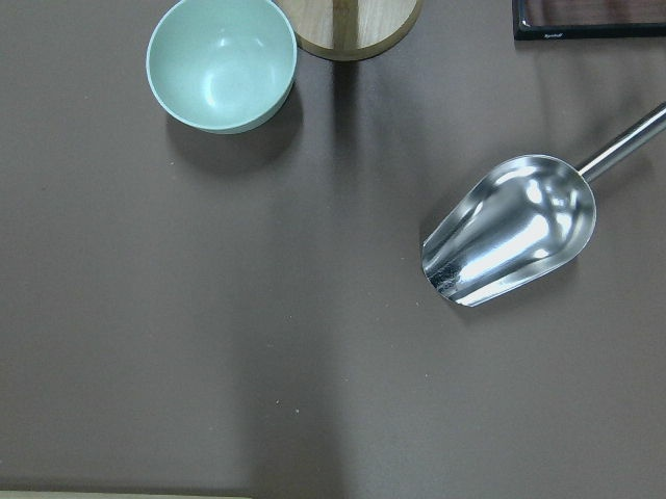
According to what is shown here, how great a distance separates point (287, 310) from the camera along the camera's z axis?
43.9cm

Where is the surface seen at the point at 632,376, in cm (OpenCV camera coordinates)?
(25.4, 11.0, 40.9)

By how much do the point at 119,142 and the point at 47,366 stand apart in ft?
0.73

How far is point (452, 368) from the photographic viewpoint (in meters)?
0.42

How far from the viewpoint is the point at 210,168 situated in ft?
1.52

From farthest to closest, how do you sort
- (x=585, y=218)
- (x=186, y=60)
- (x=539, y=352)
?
(x=186, y=60), (x=539, y=352), (x=585, y=218)

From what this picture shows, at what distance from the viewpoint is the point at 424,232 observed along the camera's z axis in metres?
0.44

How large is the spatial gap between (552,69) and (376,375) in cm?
33.0

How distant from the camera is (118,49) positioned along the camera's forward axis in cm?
49.1

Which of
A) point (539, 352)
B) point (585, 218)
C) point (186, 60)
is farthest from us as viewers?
point (186, 60)

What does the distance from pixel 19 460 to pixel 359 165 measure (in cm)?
41.5

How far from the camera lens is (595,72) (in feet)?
1.48

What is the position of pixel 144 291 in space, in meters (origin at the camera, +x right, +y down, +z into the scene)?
(-0.179, 0.041, 0.452)

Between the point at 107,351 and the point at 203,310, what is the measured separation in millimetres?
97

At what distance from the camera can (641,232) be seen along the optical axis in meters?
0.42

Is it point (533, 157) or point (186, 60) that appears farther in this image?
point (186, 60)

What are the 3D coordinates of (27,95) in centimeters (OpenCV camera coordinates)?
(-31.4, -15.7, 49.1)

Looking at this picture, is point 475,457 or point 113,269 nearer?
point 475,457

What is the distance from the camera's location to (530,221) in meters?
0.41

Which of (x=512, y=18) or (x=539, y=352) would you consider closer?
(x=539, y=352)

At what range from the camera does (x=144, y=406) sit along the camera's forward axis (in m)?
0.44

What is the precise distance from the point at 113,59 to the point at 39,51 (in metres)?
0.08

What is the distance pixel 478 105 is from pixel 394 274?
179mm
